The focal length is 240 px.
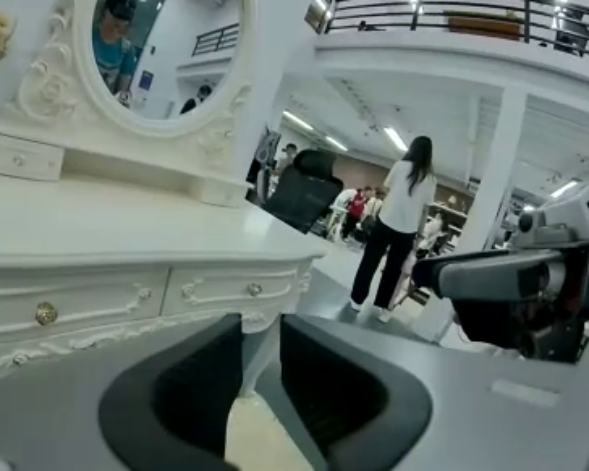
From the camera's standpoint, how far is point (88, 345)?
30.7 cm

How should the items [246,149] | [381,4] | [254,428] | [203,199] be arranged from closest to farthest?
[254,428]
[203,199]
[246,149]
[381,4]

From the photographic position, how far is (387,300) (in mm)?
2126

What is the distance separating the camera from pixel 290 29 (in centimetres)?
75.6

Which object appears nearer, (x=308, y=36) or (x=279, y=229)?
(x=279, y=229)

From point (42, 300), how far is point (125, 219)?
0.664 ft

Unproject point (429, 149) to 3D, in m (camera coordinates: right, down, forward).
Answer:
(1.068, -0.637, 1.742)

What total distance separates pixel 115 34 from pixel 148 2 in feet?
0.436

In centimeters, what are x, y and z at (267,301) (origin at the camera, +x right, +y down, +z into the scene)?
(-6.6, 17.2, 62.3)

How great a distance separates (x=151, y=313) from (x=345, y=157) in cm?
495.8

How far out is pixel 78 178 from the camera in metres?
0.421

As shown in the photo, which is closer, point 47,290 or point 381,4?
point 47,290

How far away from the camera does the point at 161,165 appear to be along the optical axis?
54.0 cm

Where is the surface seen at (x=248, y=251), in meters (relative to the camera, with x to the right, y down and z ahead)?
(-0.095, 0.035, 0.500)

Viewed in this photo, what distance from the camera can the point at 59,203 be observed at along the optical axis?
0.305m

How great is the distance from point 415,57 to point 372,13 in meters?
1.127

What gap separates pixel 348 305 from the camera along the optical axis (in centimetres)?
226.0

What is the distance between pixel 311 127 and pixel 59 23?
180.68 inches

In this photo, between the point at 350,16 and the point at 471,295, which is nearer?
the point at 471,295

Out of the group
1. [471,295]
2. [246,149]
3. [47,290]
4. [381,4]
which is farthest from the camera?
[381,4]

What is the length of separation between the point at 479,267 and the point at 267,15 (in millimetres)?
939

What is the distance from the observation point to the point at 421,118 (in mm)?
3533

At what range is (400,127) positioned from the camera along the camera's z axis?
13.457ft
